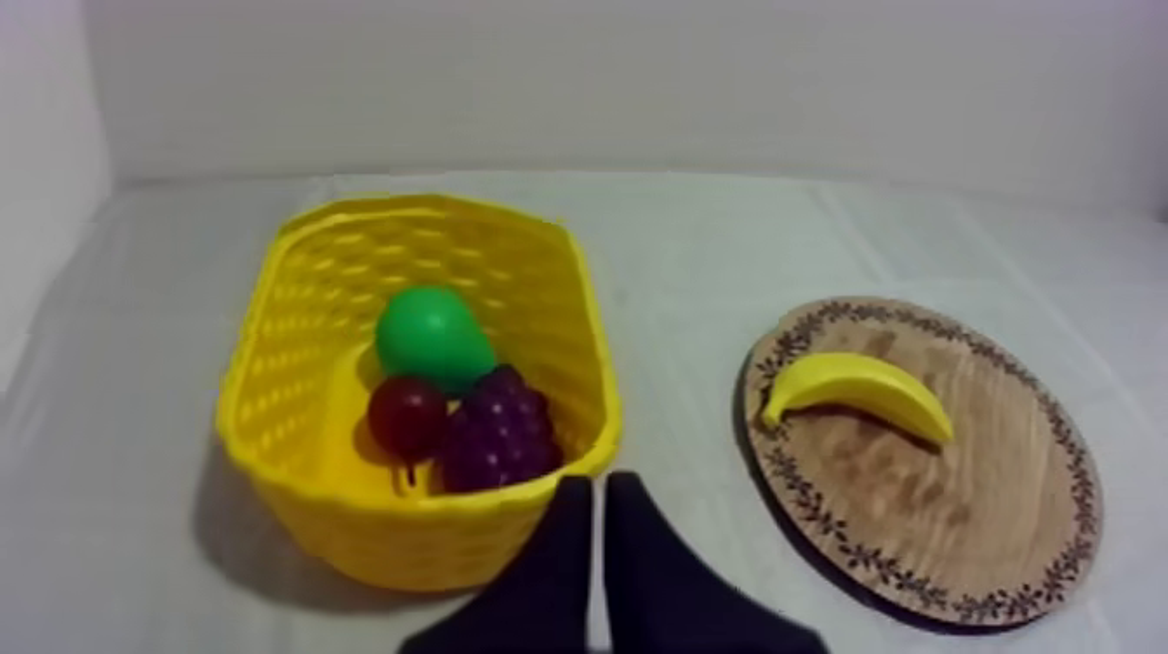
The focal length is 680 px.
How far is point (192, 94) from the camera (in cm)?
57.2
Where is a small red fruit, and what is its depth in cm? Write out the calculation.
Position in the image: (405, 416)
Edge pixels: (390, 459), (421, 380)
Size in pixels = √((421 − 390)² + (459 − 380)²) = 85 px
Actual size ≈ 4.9 cm
Depth = focal length × actual size / size in pixels = 680 × 4.9 / 85 = 39.2 cm
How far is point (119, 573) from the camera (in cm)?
31.8
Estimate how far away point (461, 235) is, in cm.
43.2
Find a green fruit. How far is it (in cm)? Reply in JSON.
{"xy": [431, 334], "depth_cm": 39.7}
